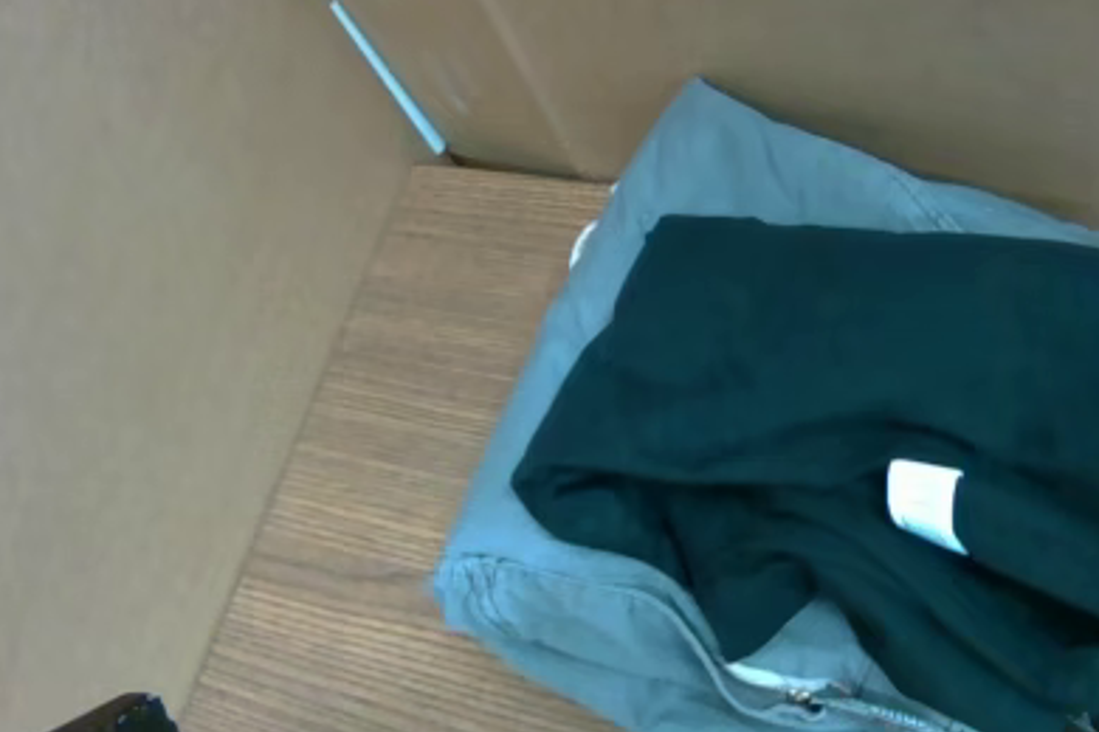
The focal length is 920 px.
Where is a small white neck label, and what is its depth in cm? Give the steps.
Location: (925, 482)
Edge pixels: (927, 465), (927, 539)
Size in the image = 539 - 465 = 74 px
Real size ≈ 2.6 cm
Depth = focal length · real size / size in the image = 920 · 2.6 / 74 = 32.3 cm
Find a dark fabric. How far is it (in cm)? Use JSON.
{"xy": [812, 353], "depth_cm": 35.4}
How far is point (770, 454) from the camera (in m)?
0.346
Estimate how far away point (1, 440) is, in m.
0.379
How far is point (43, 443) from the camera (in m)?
0.397
